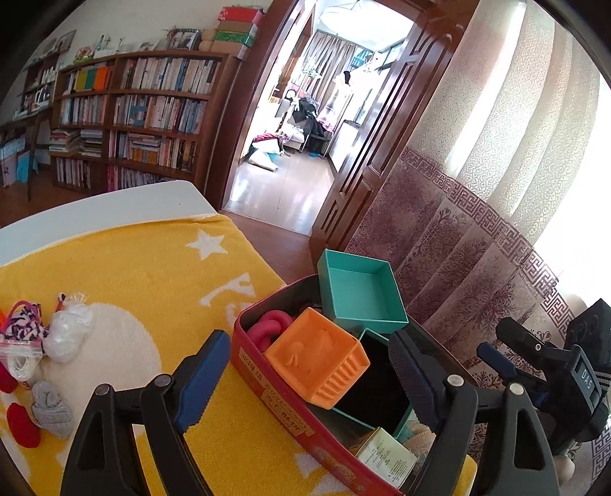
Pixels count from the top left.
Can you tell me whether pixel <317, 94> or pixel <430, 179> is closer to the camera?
Pixel <430, 179>.
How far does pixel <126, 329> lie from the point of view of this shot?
0.18 meters.
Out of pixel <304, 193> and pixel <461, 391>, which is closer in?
Pixel <461, 391>.
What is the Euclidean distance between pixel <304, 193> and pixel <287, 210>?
0.60 meters.
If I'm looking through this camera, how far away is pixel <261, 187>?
2.31 meters.
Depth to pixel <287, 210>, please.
2.13 meters.
